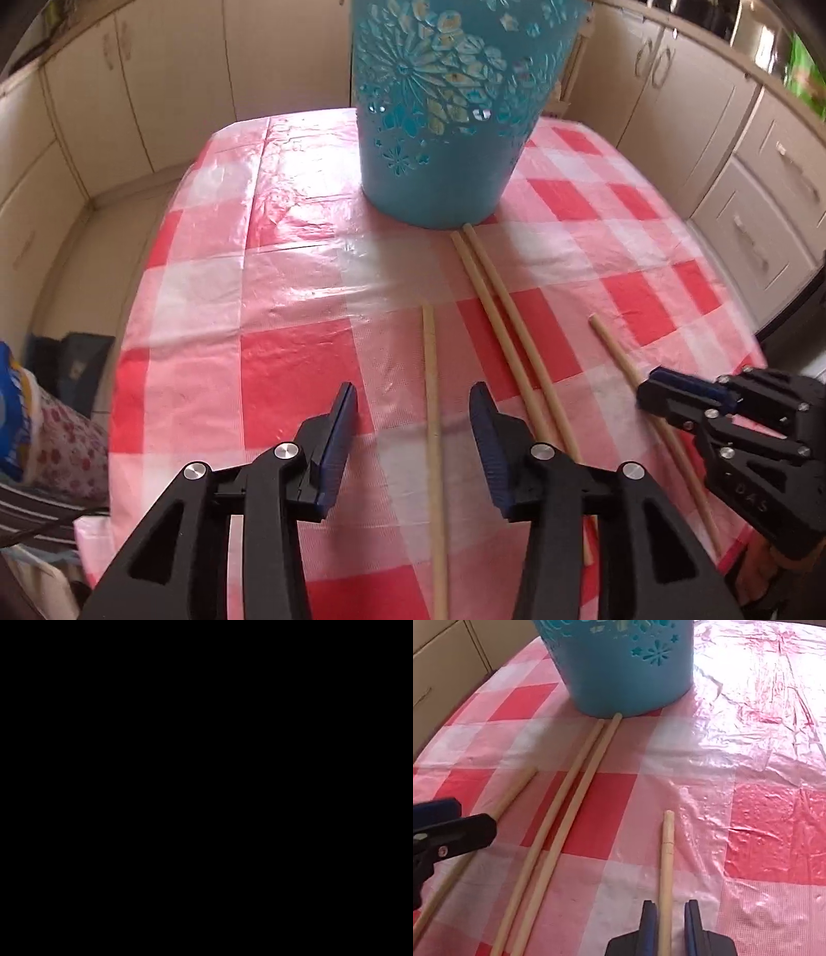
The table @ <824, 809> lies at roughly 0.137 metres from the camera.
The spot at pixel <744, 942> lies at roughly 0.107 metres from the camera.
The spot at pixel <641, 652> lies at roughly 0.188 metres from the camera.
